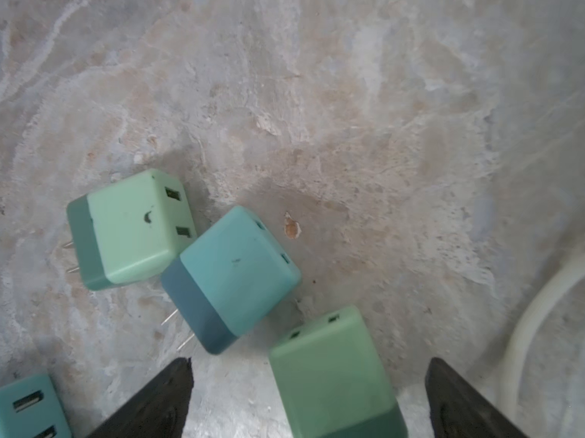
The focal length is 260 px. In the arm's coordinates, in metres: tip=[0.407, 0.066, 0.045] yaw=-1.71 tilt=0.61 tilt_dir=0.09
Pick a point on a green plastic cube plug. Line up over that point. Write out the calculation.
Green plastic cube plug: pixel (329, 376)
Spot straight below the gripper: (300, 369)
Offset right in the image ≈ 0.011 m
Offset up in the image ≈ -0.001 m
Image right, in the arm's axes = (cos(yaw), sin(yaw)) = (cos(-1.71), sin(-1.71)) = (-0.139, -0.990)
Image up, in the arm's axes = (-sin(yaw), cos(yaw)) = (0.990, -0.139)
Move = offset right × image right + offset up × image up = 0.011 × (-0.139, -0.990) + (-0.001) × (0.990, -0.139) = (-0.003, -0.011) m
Goal = tip + move = (0.407, 0.066) + (-0.003, -0.011) = (0.404, 0.055) m
Distance to move = √((-0.003)² + (-0.011)²) = 0.011 m
Already lined up (within 0.02 m)? 0.011 < 0.02, so yes
